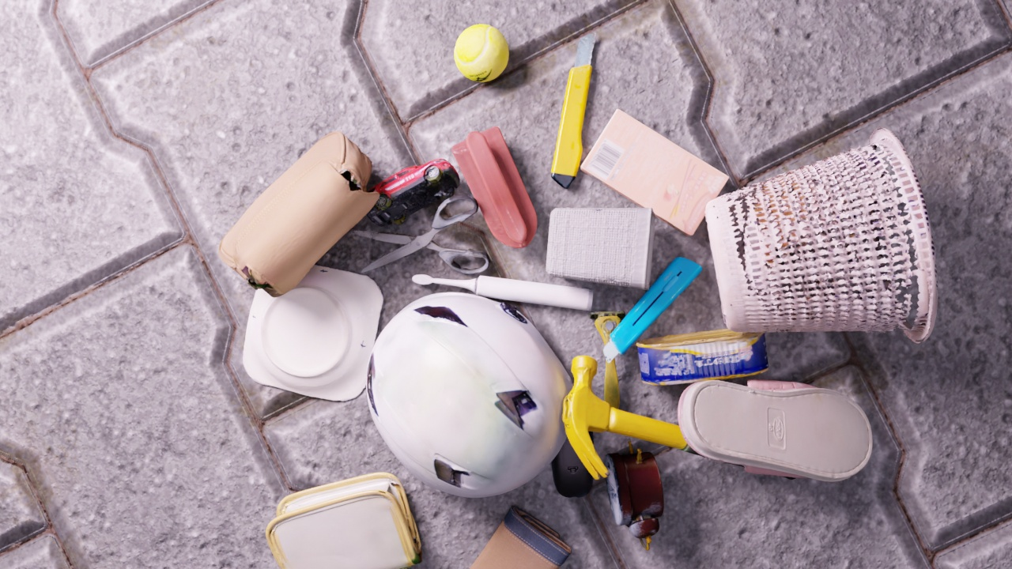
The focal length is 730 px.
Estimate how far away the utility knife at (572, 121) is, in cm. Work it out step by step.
Edges: (590, 34), (562, 186)
Real size across the view: about 18.9 cm
Size in the image = sqrt((590 - 562)^2 + (186 - 34)^2) = 155 px
Distance = focal length * real size / size in the image = 730 * 18.9 / 155 = 89.0 cm
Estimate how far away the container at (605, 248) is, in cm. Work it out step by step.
Edges: (547, 247), (651, 247)
Real size across the view: about 12.1 cm
Size in the image = 651 - 547 = 104 px
Distance = focal length * real size / size in the image = 730 * 12.1 / 104 = 84.9 cm
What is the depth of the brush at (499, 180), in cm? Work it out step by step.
Edges: (472, 132), (524, 247)
Real size across the view: about 15.0 cm
Size in the image = sqrt((524 - 472)^2 + (247 - 132)^2) = 126 px
Distance = focal length * real size / size in the image = 730 * 15.0 / 126 = 86.9 cm
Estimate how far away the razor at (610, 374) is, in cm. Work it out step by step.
Edges: (613, 311), (608, 404)
Real size across the view: about 11.2 cm
Size in the image = sqrt((613 - 608)^2 + (404 - 311)^2) = 93 px
Distance = focal length * real size / size in the image = 730 * 11.2 / 93 = 87.9 cm
